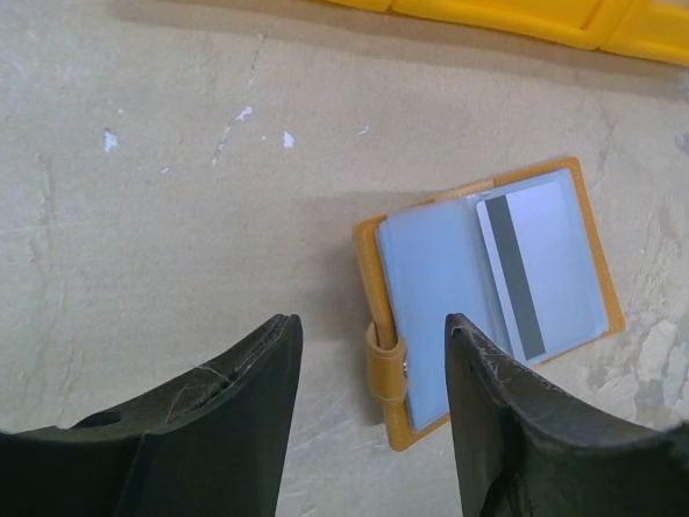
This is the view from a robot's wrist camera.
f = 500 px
Give the distance from the end effector fingertips to the tan-brown leather-like bifold card holder at [384, 347]. Roughly is fine. Use a full sentence.
Answer:
Measured at the fingertips, my distance to the tan-brown leather-like bifold card holder at [384, 347] is 6 cm.
